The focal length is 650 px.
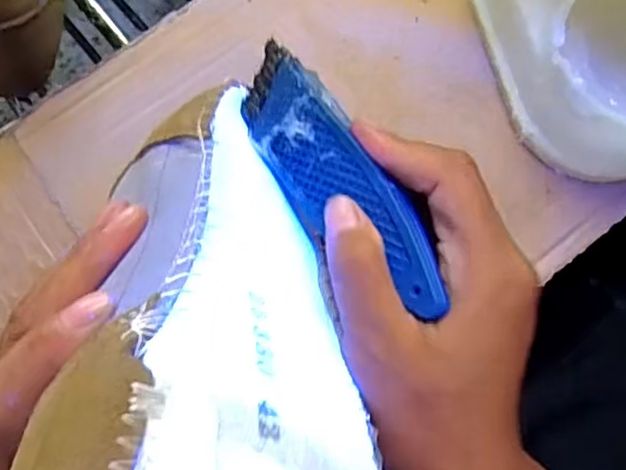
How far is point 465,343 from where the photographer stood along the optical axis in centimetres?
20.9

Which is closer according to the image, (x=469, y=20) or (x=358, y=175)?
(x=358, y=175)

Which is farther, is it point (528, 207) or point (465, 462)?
point (528, 207)

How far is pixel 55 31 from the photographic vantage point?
15.42 inches

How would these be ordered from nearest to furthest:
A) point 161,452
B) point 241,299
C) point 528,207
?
point 161,452 < point 241,299 < point 528,207

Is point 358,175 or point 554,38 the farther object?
point 554,38

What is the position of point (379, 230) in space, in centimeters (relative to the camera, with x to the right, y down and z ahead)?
(2.4, -0.2, 22.8)

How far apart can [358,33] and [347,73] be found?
1.04 inches

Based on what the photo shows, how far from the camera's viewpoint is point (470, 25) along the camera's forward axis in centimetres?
37.1

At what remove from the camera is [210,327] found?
0.581 ft

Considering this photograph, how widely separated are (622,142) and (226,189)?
8.31 inches

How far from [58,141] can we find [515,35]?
25.2 cm

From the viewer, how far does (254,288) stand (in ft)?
0.67

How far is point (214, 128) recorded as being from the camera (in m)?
0.26

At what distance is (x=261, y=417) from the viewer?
0.17m

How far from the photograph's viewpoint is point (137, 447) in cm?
14.1

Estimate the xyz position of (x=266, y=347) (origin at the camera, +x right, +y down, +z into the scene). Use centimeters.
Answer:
(-1.4, 3.3, 18.8)

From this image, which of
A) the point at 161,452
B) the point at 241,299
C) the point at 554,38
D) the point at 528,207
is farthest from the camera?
the point at 528,207

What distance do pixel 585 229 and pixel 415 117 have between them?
0.11 metres

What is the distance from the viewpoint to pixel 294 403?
0.18 metres

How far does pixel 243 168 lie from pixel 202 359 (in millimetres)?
103

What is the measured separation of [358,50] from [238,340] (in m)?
0.24

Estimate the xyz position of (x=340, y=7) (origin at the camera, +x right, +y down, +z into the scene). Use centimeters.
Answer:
(1.6, -13.2, 37.6)
